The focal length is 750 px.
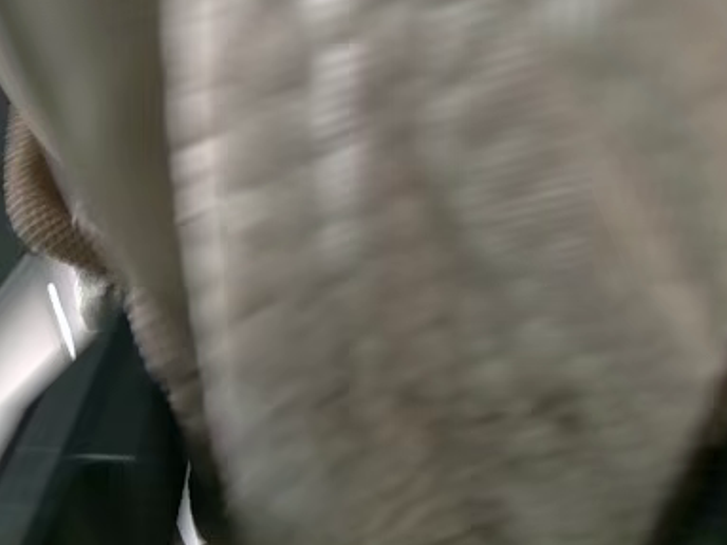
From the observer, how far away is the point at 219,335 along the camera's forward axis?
60 millimetres

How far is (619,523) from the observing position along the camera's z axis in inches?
2.59

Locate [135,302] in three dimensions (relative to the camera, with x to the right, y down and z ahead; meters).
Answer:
(-0.020, 0.003, 0.065)

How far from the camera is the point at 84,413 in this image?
0.203 ft

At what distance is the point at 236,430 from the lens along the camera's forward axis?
0.062 m

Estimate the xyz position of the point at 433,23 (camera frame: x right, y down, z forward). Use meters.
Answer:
(0.006, -0.021, 0.063)

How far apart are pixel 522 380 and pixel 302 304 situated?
0.061 ft

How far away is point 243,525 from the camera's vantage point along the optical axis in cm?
6.7

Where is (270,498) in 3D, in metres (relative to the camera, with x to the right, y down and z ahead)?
(-0.008, 0.020, 0.065)

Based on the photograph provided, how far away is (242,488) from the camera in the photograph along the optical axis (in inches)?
2.56

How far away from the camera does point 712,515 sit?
0.208ft

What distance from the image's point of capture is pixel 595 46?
64mm

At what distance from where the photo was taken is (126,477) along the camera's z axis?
60 mm

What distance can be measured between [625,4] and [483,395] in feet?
0.116

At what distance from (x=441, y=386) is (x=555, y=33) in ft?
0.104

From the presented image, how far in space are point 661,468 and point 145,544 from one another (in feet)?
0.146

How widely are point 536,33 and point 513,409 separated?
32 mm
